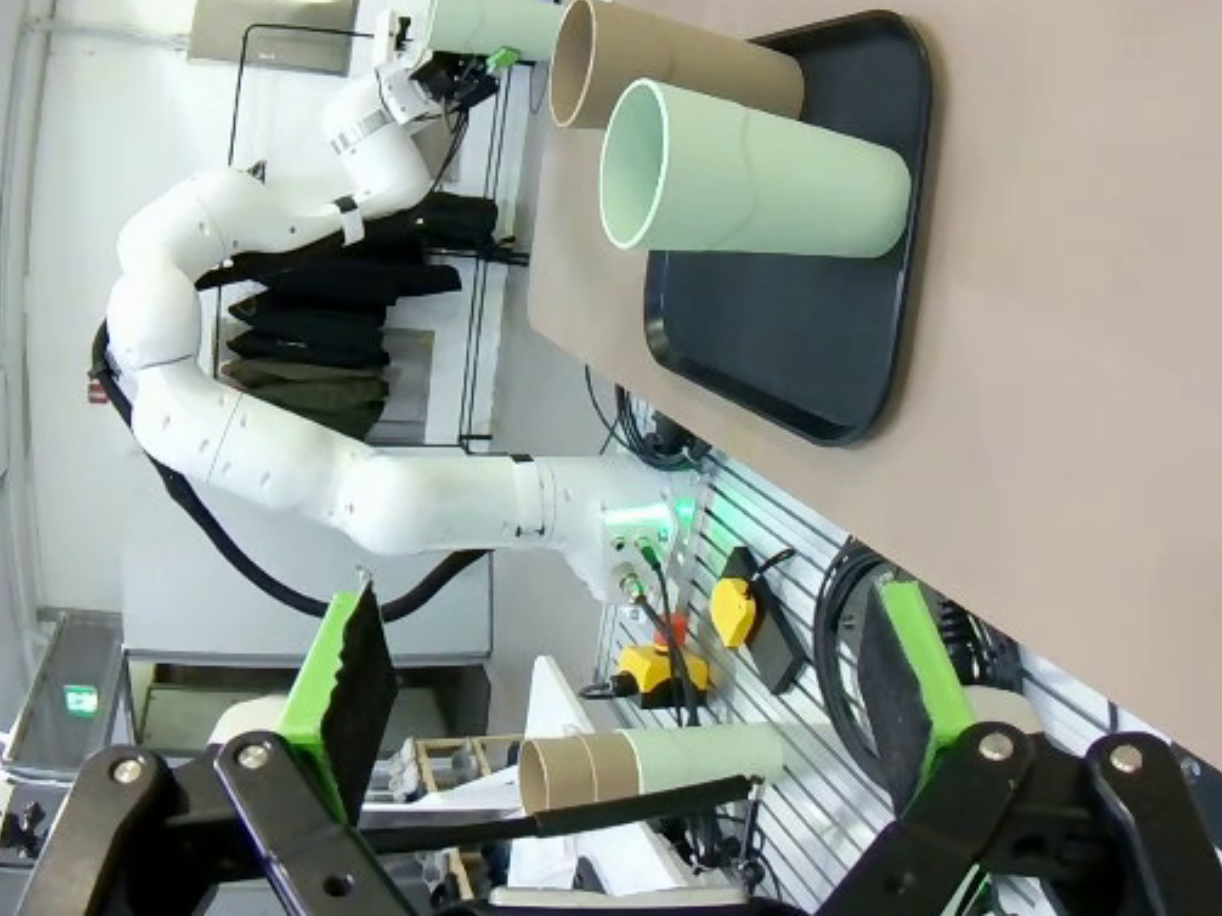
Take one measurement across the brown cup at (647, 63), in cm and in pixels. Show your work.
Actual size ≈ 16.6 cm
Endpoints: (552, 63), (795, 63)
Size in pixels = 795 - 552 = 243 px
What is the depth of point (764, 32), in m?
0.631
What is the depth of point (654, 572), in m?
0.989
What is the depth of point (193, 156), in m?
3.763
